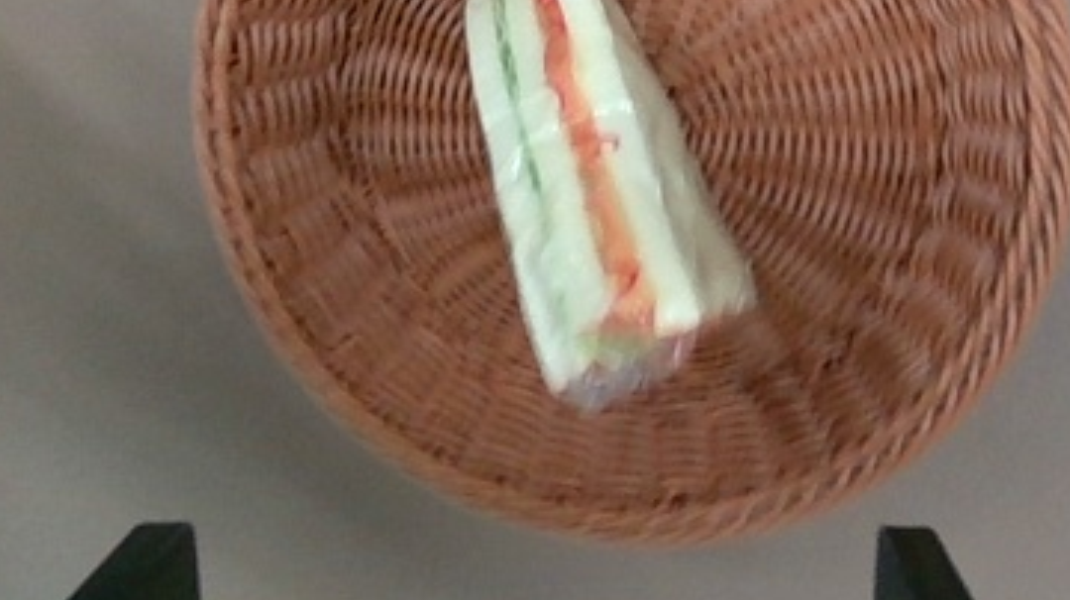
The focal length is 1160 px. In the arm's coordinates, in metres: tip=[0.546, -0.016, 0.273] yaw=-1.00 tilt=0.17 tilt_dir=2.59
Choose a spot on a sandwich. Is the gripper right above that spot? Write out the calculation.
Sandwich: at (598, 170)
Spot straight below the gripper: (678, 208)
Error right in the picture ≈ -0.024 m
Error up in the picture ≈ 0.011 m
Picture right, in the arm's axes = (cos(yaw), sin(yaw)) = (cos(-1.00), sin(-1.00)) = (0.540, -0.841)
Picture up, in the arm's axes = (-sin(yaw), cos(yaw)) = (0.841, 0.540)
Move = error right * picture right + error up * picture up = -0.024 * (0.540, -0.841) + 0.011 * (0.841, 0.540) = (-0.004, 0.026) m
Target = tip + move = (0.546, -0.016) + (-0.004, 0.026) = (0.542, 0.010) m
Length of the move = sqrt((-0.004)^2 + 0.026^2) = 0.026 m
Lined up (within 0.02 m)? 0.026 >= 0.02, so no
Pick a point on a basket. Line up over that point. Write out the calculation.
Basket: at (922, 10)
Spot straight below the gripper: (678, 208)
Error right in the picture ≈ 0.074 m
Error up in the picture ≈ 0.049 m
Picture right, in the arm's axes = (cos(yaw), sin(yaw)) = (cos(-1.00), sin(-1.00)) = (0.540, -0.841)
Picture up, in the arm's axes = (-sin(yaw), cos(yaw)) = (0.841, 0.540)
Move = error right * picture right + error up * picture up = 0.074 * (0.540, -0.841) + 0.049 * (0.841, 0.540) = (0.081, -0.036) m
Target = tip + move = (0.546, -0.016) + (0.081, -0.036) = (0.627, -0.052) m
Length of the move = sqrt(0.081^2 + (-0.036)^2) = 0.089 m
Lined up before moving (within 0.02 m)? 0.089 >= 0.02, so no
